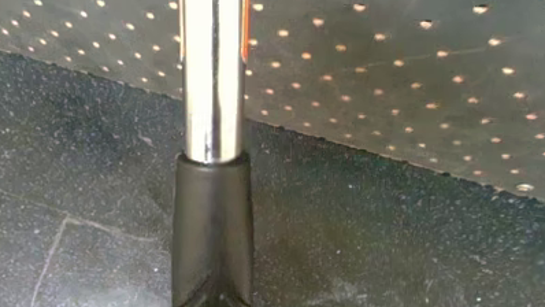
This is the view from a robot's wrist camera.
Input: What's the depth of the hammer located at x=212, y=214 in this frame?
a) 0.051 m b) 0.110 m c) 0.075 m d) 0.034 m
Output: c
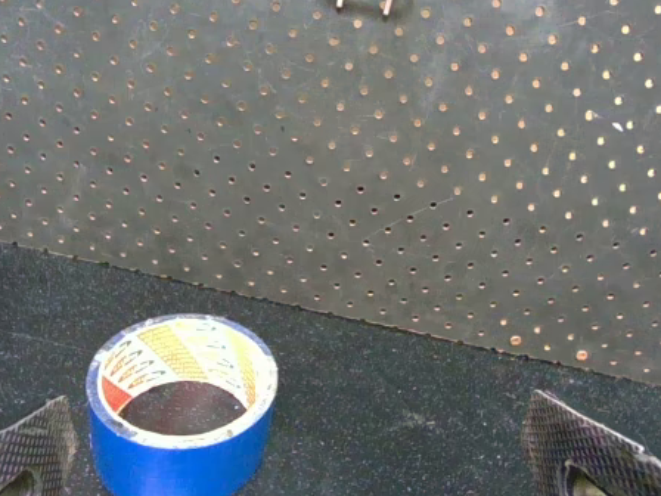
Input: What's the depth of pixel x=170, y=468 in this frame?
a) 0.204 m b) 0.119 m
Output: a
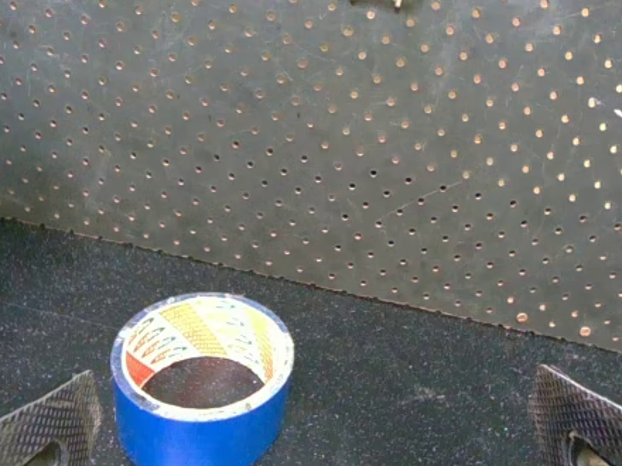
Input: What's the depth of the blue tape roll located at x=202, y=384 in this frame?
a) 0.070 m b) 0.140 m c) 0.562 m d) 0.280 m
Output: d
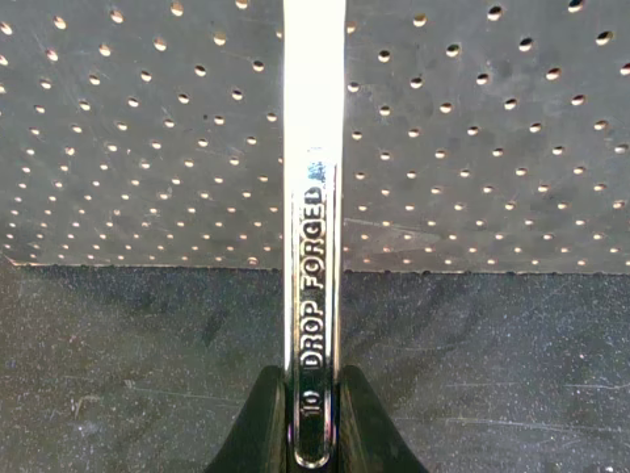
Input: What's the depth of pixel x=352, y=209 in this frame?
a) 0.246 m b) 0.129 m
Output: a
